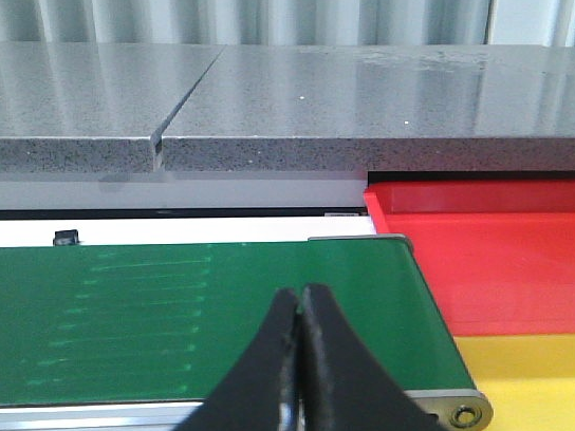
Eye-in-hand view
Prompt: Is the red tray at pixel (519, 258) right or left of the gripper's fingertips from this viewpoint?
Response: Right

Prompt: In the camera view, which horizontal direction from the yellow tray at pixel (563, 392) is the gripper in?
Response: Left

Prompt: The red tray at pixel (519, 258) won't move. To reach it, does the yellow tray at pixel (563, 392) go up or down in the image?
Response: Up

